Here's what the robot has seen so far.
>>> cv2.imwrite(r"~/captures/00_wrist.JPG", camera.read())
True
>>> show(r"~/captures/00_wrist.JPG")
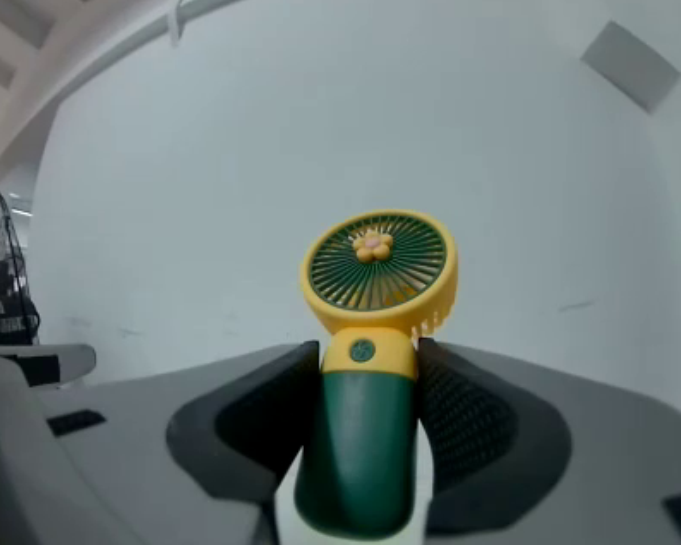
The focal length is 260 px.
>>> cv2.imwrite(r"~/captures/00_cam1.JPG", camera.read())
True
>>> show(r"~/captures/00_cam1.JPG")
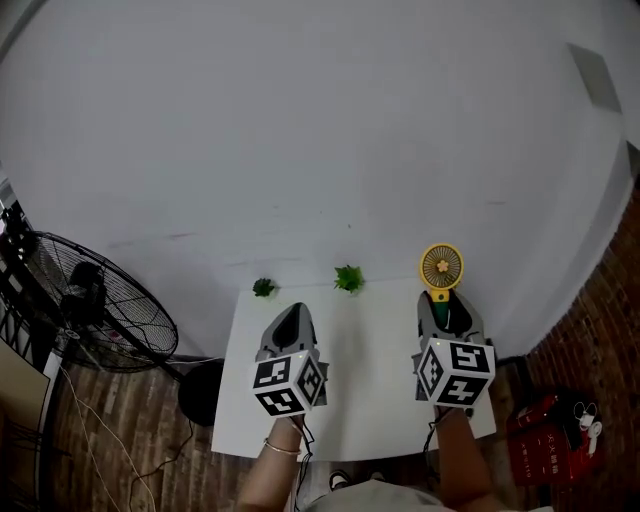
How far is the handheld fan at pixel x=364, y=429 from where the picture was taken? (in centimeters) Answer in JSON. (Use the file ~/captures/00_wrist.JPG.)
{"estimate_cm": 9.0}
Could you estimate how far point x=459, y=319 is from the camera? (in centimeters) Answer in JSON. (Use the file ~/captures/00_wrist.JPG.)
{"estimate_cm": 41.4}
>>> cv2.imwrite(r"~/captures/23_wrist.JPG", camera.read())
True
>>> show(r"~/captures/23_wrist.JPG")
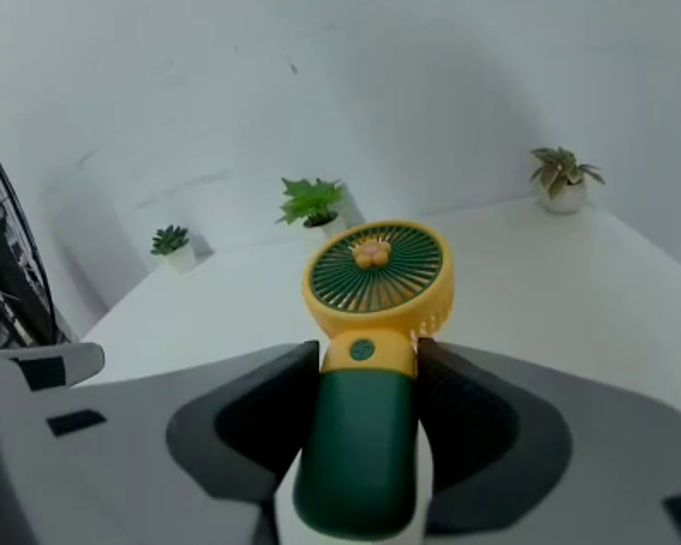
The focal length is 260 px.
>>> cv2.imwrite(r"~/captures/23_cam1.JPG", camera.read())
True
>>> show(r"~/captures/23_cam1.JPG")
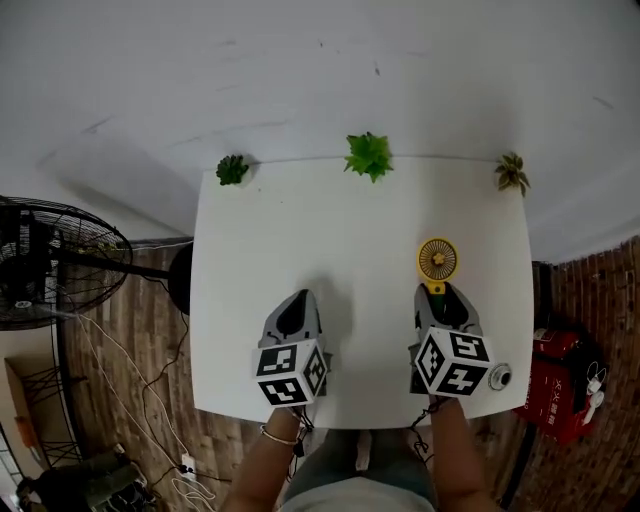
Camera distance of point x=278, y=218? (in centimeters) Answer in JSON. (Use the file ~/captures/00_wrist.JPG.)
{"estimate_cm": 49.1}
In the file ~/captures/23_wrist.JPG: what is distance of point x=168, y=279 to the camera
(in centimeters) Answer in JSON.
{"estimate_cm": 44.1}
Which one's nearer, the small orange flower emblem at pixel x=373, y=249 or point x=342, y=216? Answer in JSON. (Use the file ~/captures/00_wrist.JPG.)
{"estimate": "small orange flower emblem at pixel x=373, y=249"}
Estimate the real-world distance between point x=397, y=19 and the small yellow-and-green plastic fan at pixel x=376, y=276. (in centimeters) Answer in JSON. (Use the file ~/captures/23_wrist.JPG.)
{"estimate_cm": 32.2}
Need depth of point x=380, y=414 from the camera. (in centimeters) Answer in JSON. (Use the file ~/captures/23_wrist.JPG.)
{"estimate_cm": 8.9}
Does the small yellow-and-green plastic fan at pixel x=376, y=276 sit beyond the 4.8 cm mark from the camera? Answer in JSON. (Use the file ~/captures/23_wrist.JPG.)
{"estimate": true}
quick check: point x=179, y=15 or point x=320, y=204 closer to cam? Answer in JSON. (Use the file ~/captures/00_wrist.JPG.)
{"estimate": "point x=320, y=204"}
